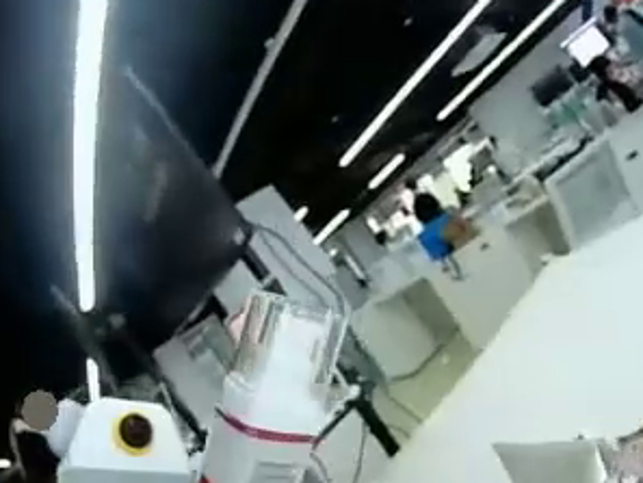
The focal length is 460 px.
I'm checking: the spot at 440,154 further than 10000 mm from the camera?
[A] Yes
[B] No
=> B
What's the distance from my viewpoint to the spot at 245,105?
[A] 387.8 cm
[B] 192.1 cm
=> A
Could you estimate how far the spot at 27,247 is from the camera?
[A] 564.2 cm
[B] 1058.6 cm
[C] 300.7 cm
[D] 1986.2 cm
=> C
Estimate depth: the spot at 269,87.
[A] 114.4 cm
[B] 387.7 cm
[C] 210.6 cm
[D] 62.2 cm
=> B
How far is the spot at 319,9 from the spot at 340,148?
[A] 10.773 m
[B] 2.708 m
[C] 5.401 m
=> B
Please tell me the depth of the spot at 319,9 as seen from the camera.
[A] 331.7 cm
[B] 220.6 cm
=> A
